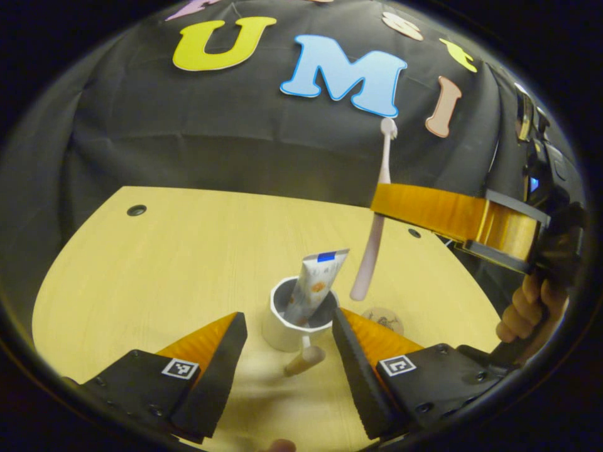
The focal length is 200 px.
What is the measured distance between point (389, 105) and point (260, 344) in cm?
81.3

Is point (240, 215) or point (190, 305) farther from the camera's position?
point (240, 215)

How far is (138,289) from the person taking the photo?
24.6 centimetres

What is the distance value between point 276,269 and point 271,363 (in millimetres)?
208

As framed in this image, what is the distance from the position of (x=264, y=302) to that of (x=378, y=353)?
0.260m

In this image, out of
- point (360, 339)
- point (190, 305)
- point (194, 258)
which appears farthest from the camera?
point (194, 258)

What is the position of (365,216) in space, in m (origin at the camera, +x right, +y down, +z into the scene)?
(0.231, -0.041, 0.694)

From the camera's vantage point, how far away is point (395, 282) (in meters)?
0.427

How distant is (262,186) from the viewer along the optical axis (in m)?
0.657

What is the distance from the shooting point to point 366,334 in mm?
105

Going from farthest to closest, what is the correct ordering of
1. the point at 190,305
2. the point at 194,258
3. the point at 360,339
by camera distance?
the point at 194,258, the point at 190,305, the point at 360,339

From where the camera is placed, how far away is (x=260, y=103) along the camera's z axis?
0.482 metres

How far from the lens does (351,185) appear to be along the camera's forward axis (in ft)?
2.275

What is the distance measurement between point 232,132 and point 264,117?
4.31 inches

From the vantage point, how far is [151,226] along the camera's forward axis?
38.2cm

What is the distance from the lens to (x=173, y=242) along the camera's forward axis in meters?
0.365

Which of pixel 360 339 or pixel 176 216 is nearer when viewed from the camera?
pixel 360 339

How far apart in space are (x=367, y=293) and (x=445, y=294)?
0.273 meters

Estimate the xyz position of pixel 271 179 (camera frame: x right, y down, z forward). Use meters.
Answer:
(-0.097, -0.177, 0.644)

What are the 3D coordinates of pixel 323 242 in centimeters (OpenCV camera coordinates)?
(5.5, 4.7, 49.9)

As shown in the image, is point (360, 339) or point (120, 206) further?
point (120, 206)

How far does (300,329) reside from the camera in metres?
0.183

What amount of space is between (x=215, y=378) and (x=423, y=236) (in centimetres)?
81.1
